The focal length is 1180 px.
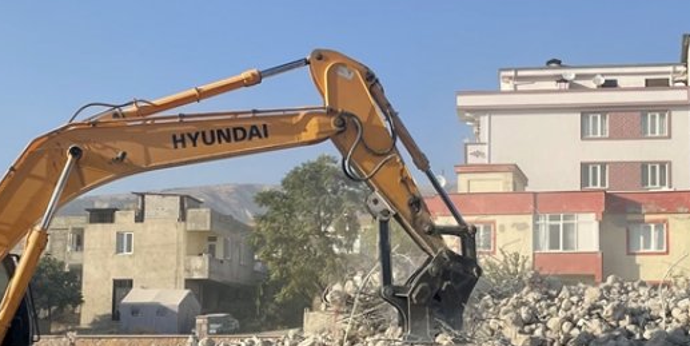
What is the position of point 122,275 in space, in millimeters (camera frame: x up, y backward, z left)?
(-3958, -44998, 8614)

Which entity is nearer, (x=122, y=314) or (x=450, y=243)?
(x=450, y=243)

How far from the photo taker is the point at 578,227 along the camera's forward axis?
37.7 meters

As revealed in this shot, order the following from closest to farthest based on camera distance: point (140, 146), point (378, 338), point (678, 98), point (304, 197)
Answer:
point (140, 146)
point (378, 338)
point (304, 197)
point (678, 98)

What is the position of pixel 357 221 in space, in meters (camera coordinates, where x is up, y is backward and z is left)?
(-1.52, -37.25, -0.37)

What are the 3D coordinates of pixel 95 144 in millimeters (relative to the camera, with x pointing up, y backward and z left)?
(252, -10550, 2247)

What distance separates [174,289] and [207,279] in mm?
2492

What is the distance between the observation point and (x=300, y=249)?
3672 cm

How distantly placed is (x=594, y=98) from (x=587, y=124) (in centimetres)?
100

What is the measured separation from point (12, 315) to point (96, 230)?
35696mm

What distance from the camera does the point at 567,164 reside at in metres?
44.1

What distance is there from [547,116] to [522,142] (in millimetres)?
1292

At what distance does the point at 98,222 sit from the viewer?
45.8 metres

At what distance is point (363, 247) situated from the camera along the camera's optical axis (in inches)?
1084

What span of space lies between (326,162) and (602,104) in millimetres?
12271

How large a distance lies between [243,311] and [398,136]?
36.0m

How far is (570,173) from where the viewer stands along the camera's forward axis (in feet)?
145

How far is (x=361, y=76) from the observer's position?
11.2m

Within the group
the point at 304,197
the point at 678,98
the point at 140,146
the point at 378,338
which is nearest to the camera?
the point at 140,146

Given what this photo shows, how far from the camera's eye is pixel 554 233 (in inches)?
1491

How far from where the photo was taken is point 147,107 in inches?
427

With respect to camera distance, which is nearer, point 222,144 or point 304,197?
point 222,144

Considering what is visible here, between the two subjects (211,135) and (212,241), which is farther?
(212,241)
